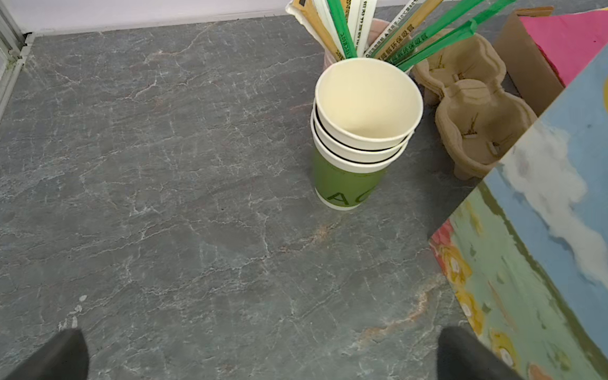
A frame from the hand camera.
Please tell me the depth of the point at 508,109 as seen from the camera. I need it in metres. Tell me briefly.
The z-distance from the camera to the point at 508,109 is 0.443 metres.
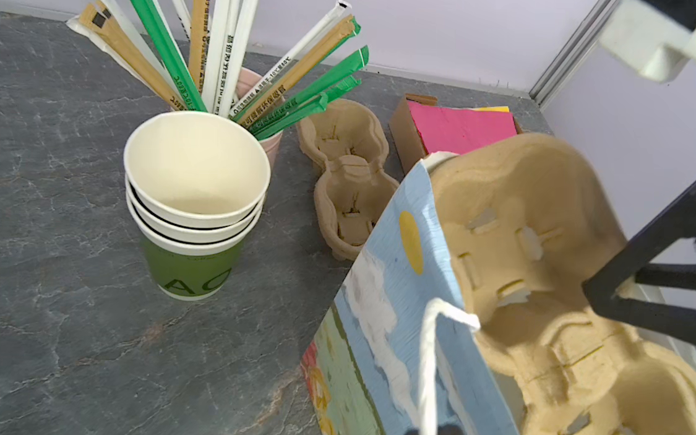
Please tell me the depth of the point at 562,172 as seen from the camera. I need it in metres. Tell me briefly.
The z-distance from the camera to the point at 562,172 is 0.208 metres.
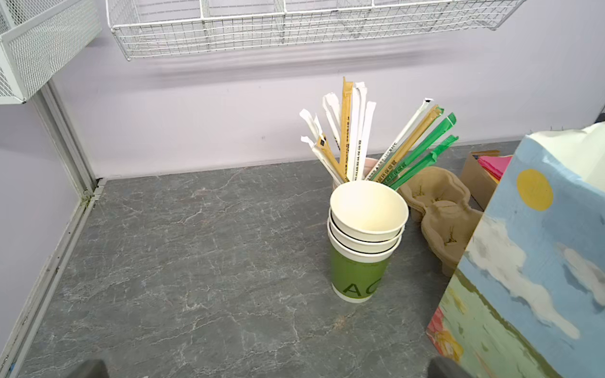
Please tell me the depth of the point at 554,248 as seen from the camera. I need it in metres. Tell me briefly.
The z-distance from the camera to the point at 554,248 is 0.262 metres.
